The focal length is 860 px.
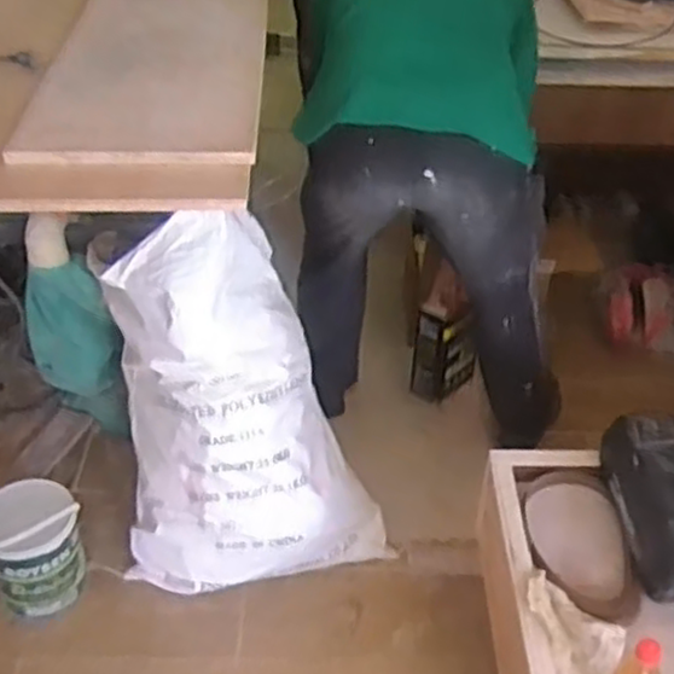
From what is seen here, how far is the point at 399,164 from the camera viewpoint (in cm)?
133.3

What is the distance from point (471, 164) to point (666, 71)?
0.774 m

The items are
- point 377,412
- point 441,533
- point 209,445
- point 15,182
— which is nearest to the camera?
point 15,182

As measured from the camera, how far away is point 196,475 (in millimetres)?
1539

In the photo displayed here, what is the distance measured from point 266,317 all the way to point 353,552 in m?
0.513

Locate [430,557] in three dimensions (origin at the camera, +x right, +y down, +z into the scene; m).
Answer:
(0.191, 0.450, 1.750)

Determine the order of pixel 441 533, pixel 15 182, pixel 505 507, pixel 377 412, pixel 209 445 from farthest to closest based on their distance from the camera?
1. pixel 377 412
2. pixel 441 533
3. pixel 209 445
4. pixel 505 507
5. pixel 15 182

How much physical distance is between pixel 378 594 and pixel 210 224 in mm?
778

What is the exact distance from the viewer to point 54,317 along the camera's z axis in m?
1.703

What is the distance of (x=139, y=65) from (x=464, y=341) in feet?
2.986

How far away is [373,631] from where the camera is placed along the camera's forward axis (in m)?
1.602

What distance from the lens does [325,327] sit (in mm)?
1707

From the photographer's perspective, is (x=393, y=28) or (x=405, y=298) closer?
(x=393, y=28)

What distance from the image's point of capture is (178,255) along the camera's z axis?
141.6 centimetres

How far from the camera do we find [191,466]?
1.544 meters

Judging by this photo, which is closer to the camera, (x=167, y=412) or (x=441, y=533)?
(x=167, y=412)

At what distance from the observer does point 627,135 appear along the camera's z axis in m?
1.928

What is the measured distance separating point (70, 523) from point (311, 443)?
0.454m

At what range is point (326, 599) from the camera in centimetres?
165.3

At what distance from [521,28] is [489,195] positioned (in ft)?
1.227

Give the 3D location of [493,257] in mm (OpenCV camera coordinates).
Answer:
(265, -134, 1451)

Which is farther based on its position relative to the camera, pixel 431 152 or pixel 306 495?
pixel 306 495

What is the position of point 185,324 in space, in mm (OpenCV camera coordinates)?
(-249, -21, 1428)
